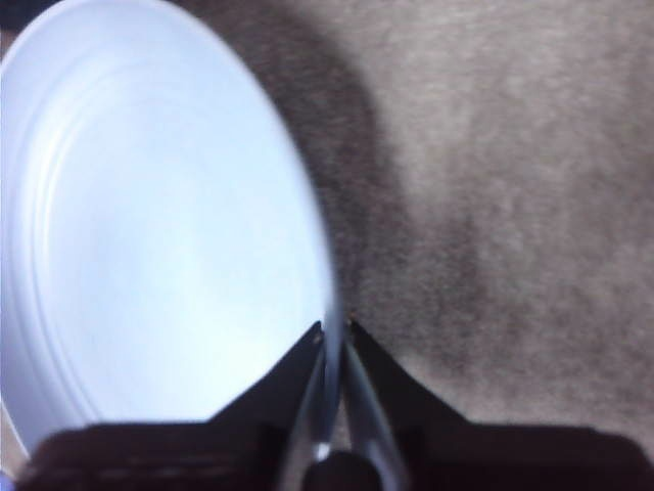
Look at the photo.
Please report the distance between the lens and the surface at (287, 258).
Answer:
14.6 cm
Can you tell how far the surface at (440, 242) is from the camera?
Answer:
12.4 cm
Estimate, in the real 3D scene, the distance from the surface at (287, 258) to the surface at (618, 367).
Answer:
9.3 cm
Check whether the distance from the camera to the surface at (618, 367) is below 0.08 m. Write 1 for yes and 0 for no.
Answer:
0
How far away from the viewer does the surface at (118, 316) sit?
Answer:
18.7 cm
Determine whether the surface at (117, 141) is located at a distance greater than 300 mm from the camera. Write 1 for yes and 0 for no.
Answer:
0
